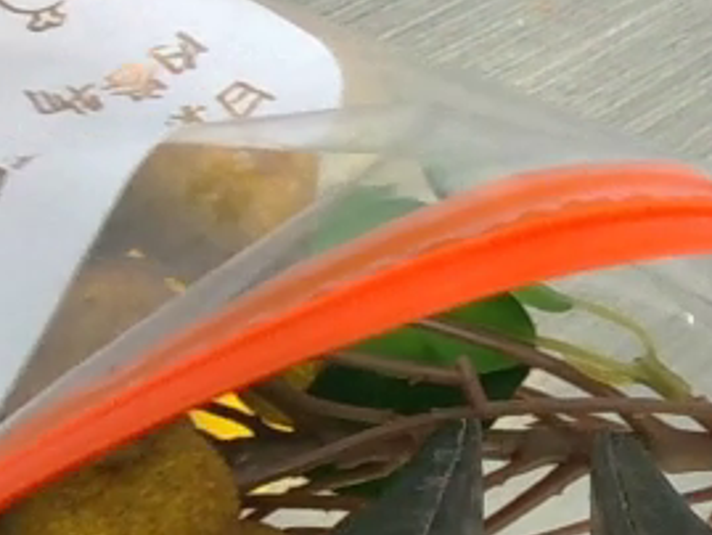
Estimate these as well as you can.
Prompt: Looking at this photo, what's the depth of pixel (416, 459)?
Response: Roughly 125 millimeters.

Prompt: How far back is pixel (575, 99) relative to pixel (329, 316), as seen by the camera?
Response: The gap is 260 millimeters.

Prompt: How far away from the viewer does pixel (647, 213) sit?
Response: Looks like 84 millimeters.

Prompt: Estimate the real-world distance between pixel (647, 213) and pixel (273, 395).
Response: Best guess: 70 millimeters.

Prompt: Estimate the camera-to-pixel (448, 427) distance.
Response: Depth: 139 millimeters.

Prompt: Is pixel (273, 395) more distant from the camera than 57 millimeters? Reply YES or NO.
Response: YES.

